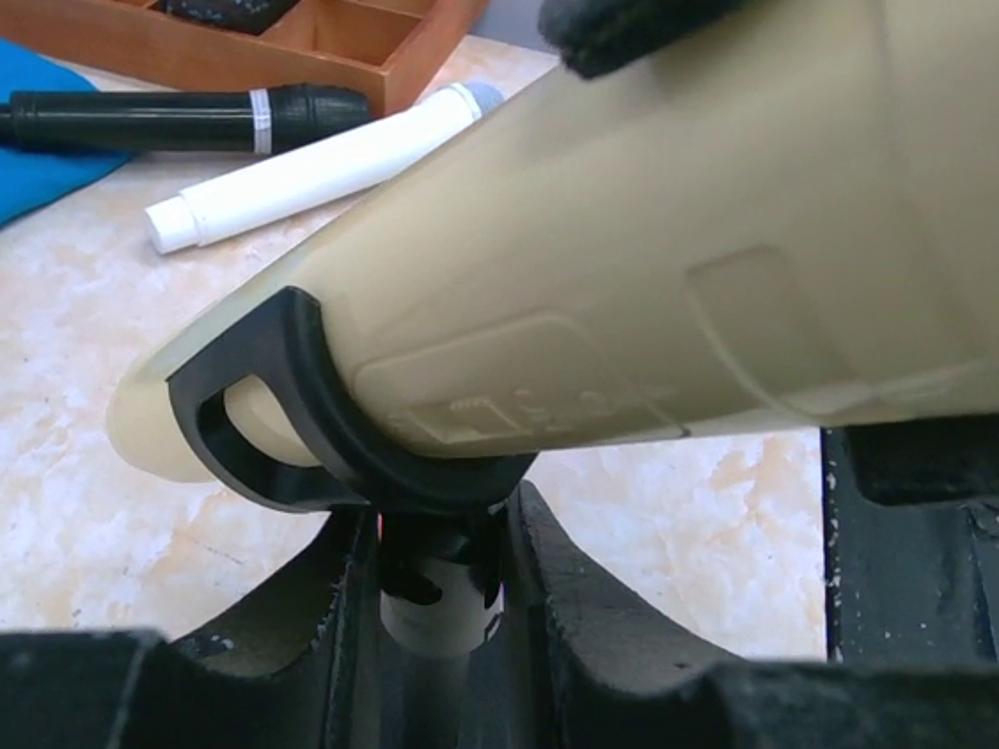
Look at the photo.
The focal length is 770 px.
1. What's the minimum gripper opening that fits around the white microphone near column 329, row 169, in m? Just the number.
0.032
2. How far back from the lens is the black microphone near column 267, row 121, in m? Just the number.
0.448
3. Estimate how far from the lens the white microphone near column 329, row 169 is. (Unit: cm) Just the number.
43.3
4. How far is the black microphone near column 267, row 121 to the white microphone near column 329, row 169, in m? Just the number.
0.053
